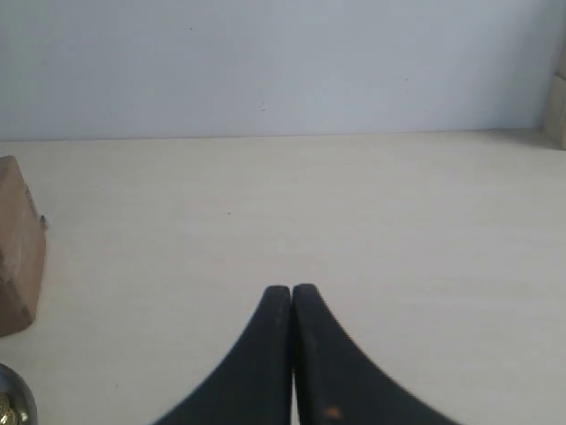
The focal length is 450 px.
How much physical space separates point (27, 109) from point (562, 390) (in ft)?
2.509

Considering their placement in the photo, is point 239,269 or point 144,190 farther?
point 144,190

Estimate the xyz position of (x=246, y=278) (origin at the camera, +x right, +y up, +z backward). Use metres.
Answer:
(-0.034, -0.062, -0.421)

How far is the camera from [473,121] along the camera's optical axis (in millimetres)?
647

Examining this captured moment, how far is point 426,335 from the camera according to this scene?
1.156 ft

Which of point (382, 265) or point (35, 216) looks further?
point (35, 216)

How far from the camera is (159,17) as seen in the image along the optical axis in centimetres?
60.7

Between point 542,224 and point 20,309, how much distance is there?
49.2 cm

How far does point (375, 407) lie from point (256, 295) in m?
0.340

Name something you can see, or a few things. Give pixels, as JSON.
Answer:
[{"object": "plate", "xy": [13, 405]}]

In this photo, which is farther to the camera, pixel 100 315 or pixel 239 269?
pixel 239 269

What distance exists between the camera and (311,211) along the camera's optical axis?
506 millimetres

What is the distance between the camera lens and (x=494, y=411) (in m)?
0.299

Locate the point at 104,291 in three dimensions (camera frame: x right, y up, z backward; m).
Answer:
(-0.165, -0.072, -0.419)

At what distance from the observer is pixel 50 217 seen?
0.530m

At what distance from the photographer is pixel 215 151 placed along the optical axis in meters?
0.654

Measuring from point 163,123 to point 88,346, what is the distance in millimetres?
413

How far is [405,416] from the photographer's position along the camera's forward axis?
0.064m
